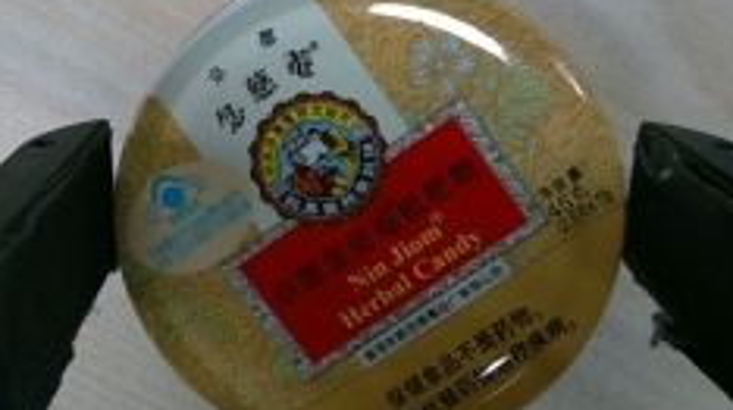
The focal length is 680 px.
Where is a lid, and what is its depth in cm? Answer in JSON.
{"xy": [371, 183], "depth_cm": 9.1}
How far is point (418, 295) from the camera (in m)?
0.09
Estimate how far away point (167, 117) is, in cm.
8.4
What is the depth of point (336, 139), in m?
0.09
